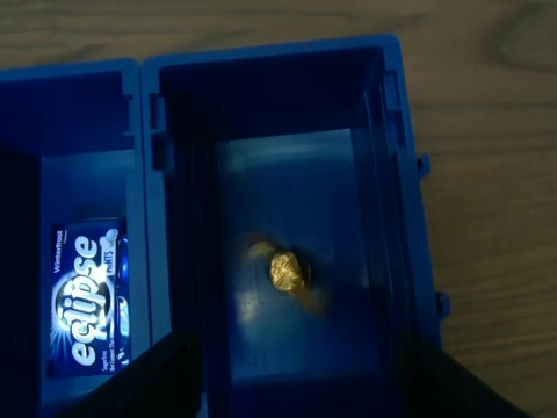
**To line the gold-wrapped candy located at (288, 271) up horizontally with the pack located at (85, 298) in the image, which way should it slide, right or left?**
left

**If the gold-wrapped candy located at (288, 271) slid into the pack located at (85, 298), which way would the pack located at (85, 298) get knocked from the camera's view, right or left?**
left

